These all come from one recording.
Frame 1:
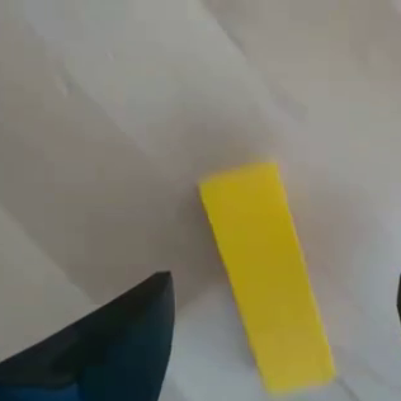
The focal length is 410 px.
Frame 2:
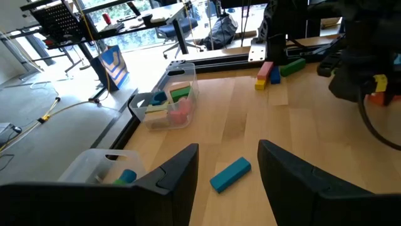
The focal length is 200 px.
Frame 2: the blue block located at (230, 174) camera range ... 35 cm.
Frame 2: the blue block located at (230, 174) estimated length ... 8 cm.
